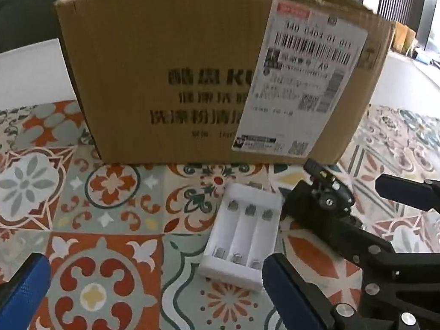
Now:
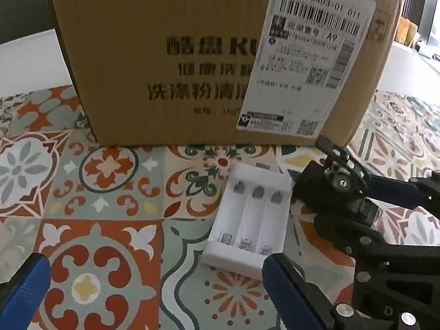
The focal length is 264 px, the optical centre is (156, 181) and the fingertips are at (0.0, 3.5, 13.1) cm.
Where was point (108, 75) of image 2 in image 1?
[114, 101]
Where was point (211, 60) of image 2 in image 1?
[209, 90]
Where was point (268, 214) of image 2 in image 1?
[259, 230]
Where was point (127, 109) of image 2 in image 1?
[130, 131]
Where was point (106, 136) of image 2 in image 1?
[111, 156]
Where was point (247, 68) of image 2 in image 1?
[242, 96]
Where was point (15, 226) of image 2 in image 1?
[25, 239]
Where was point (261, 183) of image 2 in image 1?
[253, 202]
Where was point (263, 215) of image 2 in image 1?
[254, 231]
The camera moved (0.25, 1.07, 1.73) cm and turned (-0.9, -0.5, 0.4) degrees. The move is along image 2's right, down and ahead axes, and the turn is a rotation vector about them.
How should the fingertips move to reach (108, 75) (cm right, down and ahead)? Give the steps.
Same point in image 1: (114, 101)
Lens distortion: too large to triangulate
Estimated depth ≈ 16.6 cm
Right of the camera ≈ -3.2 cm
Down from the camera ≈ -7.2 cm
From the fingertips = (right, down, depth) − fingertips = (-3.2, -7.2, 16.6) − (0.0, 3.5, 13.1) = (-3.2, -10.7, 3.5) cm
Between the fingers? no
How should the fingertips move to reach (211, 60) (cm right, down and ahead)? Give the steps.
Same point in image 1: (209, 90)
Lens distortion: too large to triangulate
Estimated depth ≈ 15.1 cm
Right of the camera ≈ 3.5 cm
Down from the camera ≈ -7.6 cm
From the fingertips = (right, down, depth) − fingertips = (3.5, -7.6, 15.1) − (0.0, 3.5, 13.1) = (3.5, -11.1, 2.0) cm
Between the fingers? no
